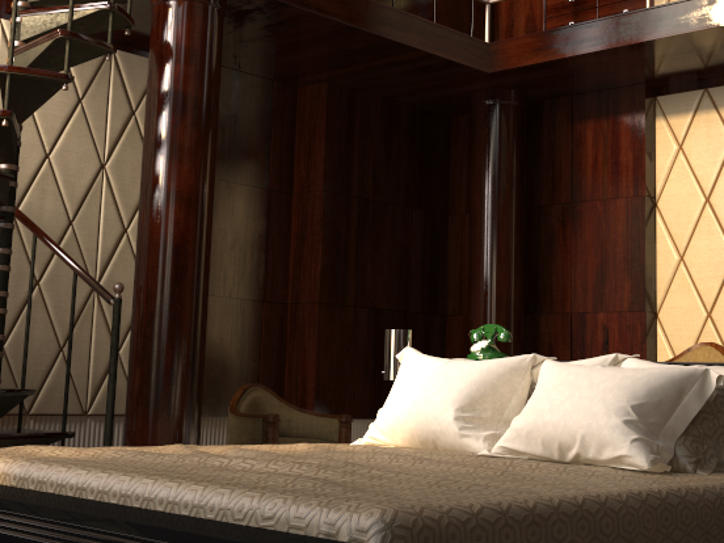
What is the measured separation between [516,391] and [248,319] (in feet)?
10.3

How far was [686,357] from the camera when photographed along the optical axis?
19.1 feet

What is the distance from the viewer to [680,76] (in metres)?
6.01

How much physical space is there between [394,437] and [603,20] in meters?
3.03

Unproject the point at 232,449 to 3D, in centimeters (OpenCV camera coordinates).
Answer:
(-32, 44, 293)

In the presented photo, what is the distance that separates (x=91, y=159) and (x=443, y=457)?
3.19 m

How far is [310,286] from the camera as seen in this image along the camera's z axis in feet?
20.6

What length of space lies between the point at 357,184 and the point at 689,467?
12.7ft

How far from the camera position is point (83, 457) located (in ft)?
8.77

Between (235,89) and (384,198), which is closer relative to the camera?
(235,89)

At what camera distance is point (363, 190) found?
6.50m

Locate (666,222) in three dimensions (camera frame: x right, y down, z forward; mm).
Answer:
(1601, -259, 6097)

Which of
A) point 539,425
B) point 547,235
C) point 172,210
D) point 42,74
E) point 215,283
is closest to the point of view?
point 539,425

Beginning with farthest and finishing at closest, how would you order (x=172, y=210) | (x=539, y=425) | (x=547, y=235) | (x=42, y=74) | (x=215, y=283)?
1. (x=547, y=235)
2. (x=215, y=283)
3. (x=172, y=210)
4. (x=42, y=74)
5. (x=539, y=425)

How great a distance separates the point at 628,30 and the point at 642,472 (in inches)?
129

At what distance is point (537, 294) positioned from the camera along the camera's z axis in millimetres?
6528

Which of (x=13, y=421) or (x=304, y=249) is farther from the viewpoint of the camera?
(x=304, y=249)

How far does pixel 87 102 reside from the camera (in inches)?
217

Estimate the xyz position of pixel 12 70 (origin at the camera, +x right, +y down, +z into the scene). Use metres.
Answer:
(-1.27, -0.73, 4.20)

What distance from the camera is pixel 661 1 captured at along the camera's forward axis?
622 cm

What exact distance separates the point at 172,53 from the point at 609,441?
2770mm

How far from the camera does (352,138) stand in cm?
646

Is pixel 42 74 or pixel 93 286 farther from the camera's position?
pixel 93 286
